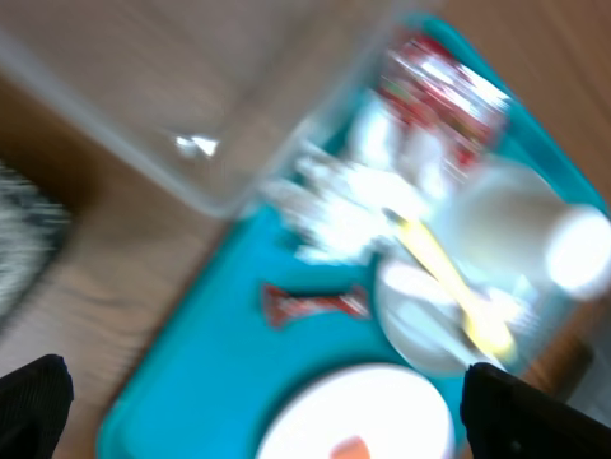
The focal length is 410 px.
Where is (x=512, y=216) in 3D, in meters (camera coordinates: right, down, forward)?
(0.150, -0.010, 0.317)

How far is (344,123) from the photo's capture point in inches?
11.53

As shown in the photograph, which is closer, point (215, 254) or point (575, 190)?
point (215, 254)

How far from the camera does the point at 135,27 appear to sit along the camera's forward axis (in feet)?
0.794

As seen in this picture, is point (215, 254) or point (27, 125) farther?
point (215, 254)

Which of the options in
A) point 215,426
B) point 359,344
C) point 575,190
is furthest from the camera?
point 575,190

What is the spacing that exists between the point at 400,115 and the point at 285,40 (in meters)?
0.092

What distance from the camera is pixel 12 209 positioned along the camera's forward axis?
0.237 metres

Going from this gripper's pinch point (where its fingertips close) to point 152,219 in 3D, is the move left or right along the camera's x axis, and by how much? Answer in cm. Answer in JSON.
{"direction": "left", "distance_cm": 9.4}

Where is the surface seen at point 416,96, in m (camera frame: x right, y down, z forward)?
(0.074, -0.090, 0.287)

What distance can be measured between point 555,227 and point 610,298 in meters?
0.236

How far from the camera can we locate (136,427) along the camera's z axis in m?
0.300

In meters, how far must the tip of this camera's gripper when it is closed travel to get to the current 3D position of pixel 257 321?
0.224

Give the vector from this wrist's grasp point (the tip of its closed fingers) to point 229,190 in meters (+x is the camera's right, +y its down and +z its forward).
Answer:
(-0.044, -0.061, 0.192)

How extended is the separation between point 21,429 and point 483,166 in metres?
0.342

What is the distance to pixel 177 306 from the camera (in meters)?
0.294

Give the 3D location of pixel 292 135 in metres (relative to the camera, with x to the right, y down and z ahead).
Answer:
(-0.010, -0.066, 0.294)

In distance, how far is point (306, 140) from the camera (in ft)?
0.962

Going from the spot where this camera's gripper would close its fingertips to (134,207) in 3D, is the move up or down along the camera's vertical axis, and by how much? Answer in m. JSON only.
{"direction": "up", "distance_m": 0.049}

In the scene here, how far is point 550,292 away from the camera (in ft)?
1.304

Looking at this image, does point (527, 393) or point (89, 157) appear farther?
point (89, 157)

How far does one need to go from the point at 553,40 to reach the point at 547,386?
341 mm

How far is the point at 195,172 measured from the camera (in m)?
0.276

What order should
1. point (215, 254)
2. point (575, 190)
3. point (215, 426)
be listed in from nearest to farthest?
point (215, 254), point (215, 426), point (575, 190)

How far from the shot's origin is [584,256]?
292 mm

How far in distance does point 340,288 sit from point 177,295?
12.6 centimetres

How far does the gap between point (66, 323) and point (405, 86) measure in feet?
0.917
